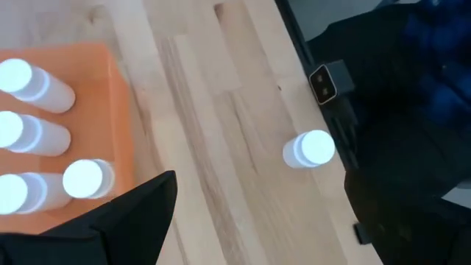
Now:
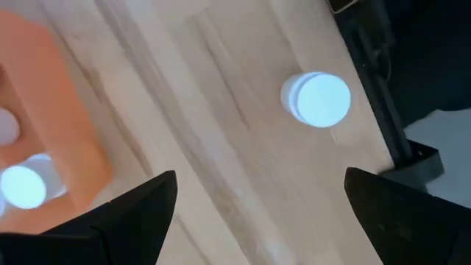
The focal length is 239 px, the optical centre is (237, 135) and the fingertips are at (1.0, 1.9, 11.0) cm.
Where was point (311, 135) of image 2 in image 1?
[303, 186]
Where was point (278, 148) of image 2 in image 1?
[278, 193]
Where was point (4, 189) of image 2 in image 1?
[65, 177]
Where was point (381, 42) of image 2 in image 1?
[349, 123]
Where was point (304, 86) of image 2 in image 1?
[304, 137]
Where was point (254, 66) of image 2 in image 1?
[265, 130]
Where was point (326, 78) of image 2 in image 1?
[319, 133]
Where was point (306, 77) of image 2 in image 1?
[304, 134]
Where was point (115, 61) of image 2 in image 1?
[165, 109]
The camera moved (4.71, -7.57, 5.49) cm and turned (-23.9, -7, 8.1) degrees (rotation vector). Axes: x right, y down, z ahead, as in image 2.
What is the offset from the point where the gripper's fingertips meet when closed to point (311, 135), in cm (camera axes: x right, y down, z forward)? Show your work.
Match in image 1: (303, 186)
Lens distortion: small
Corrected for the turn = (303, 186) rotated by (23.9, 7, -8.1) degrees = (336, 72)
Parallax in y = 72 - 135 = -63 px
Pixels from centre = 72 - 135 = -63 px
Depth = (focal length * move down - pixels from centre * move ahead) / parallax = (239 * (-7.57) - (-63) * 5.49) / (-63) = (-1809.23 - (-345.87)) / (-63) = -1463.36 / (-63) = 23.2 cm
Right of the camera = (x - centre x) * depth / focal length = (311 - 237) * 23.2 / 239 = 7.2 cm
Down from the camera = (y - centre y) * depth / focal length = (135 - 135) * 23.2 / 239 = 0.0 cm
Offset = (right, down, depth) - fingertips = (7.2, 0.0, 23.2) - (1.0, 1.9, 11.0) = (6.2, -1.9, 12.2) cm
Would closing now pinch that exact spot? no
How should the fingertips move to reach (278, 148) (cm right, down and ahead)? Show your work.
Match in image 1: (278, 193)
Lens distortion: small
Corrected for the turn = (278, 193) rotated by (23.9, 7, -8.1) degrees = (310, 83)
Parallax in y = 83 - 148 = -65 px
Pixels from centre = 83 - 135 = -52 px
Depth = (focal length * move down - pixels from centre * move ahead) / parallax = (239 * (-7.57) - (-52) * 5.49) / (-65) = (-1809.23 - (-285.48)) / (-65) = -1523.75 / (-65) = 23.4 cm
Right of the camera = (x - centre x) * depth / focal length = (278 - 237) * 23.4 / 239 = 4.0 cm
Down from the camera = (y - centre y) * depth / focal length = (148 - 135) * 23.4 / 239 = 1.3 cm
Offset = (right, down, depth) - fingertips = (4.0, 1.3, 23.4) - (1.0, 1.9, 11.0) = (3.0, -0.6, 12.4) cm
Would closing now pinch that exact spot? no
